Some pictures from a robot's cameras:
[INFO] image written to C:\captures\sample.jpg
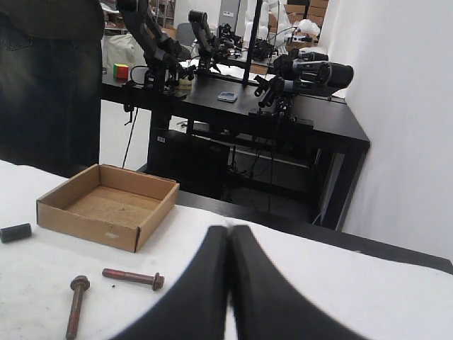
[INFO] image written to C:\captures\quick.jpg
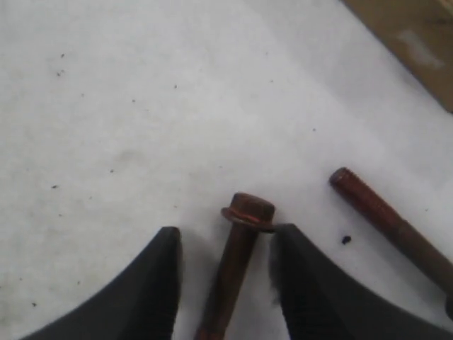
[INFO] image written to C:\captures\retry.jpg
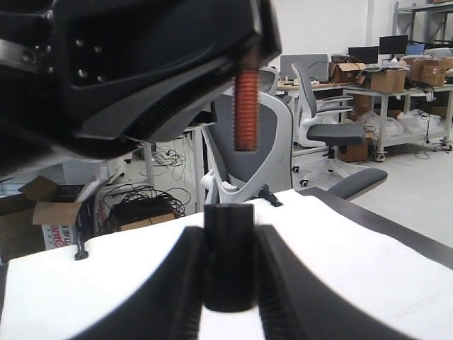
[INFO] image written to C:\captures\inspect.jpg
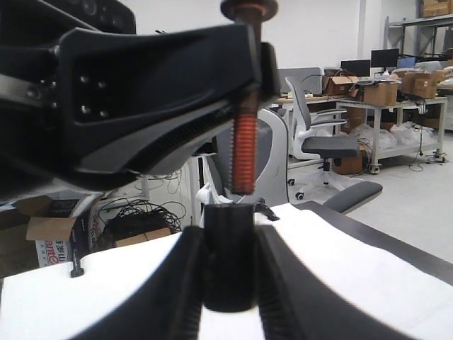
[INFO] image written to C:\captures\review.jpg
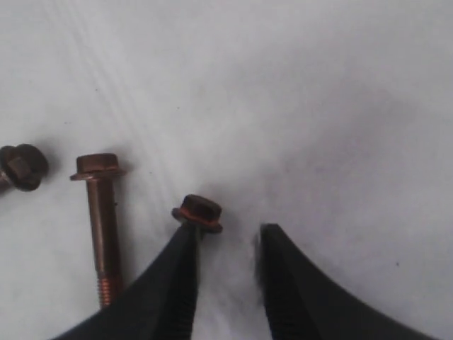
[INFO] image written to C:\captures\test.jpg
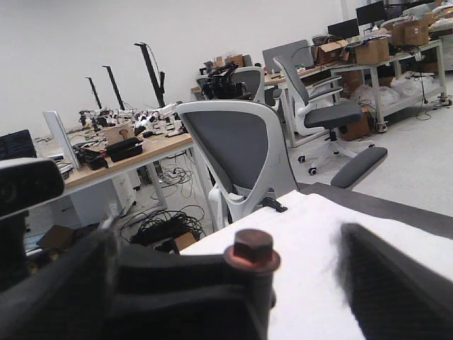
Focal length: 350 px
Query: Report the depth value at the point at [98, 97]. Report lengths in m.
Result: It's about 4.31 metres away.
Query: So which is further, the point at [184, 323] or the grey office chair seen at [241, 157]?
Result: It would be the grey office chair seen at [241, 157].
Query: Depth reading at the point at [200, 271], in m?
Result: It's about 0.14 metres away.
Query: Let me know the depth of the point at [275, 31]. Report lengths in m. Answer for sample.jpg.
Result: I'd estimate 3.11 metres.
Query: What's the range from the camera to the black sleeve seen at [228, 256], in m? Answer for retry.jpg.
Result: 0.11 metres from the camera.
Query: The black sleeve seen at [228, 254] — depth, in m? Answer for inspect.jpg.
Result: It's 0.11 metres away.
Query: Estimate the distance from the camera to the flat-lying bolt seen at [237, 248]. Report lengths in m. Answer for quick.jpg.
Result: Roughly 0.12 metres.
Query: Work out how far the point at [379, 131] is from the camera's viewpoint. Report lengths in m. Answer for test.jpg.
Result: The camera is 3.30 metres from the point at [379, 131].
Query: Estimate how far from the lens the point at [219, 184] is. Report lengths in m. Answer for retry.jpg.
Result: Depth: 1.25 metres.
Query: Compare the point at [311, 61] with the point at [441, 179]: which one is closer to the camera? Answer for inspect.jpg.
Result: The point at [441, 179] is nearer the lens.
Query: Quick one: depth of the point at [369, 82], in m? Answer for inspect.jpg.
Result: Looks like 3.21 metres.
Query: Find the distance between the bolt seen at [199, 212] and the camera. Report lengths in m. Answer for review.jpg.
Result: It's 0.14 metres away.
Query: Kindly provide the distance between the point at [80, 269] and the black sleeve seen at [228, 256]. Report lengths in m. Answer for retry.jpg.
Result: 0.54 metres or so.
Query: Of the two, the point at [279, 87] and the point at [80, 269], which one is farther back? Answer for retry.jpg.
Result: The point at [279, 87], I'd say.
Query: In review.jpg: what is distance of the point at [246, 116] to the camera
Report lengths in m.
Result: About 0.15 metres from the camera.
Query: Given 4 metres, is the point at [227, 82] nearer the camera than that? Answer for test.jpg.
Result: yes
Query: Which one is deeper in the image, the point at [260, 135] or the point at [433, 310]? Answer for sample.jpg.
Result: That would be the point at [260, 135].
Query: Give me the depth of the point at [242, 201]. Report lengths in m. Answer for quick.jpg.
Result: Somewhere near 0.12 metres.
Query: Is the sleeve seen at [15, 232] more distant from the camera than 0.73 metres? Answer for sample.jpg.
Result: no
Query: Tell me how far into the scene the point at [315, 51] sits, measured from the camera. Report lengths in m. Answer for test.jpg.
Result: Estimated at 3.46 metres.
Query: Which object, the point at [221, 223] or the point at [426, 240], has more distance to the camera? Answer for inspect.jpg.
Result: Looks like the point at [426, 240].
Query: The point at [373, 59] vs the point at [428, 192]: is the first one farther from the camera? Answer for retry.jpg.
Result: yes
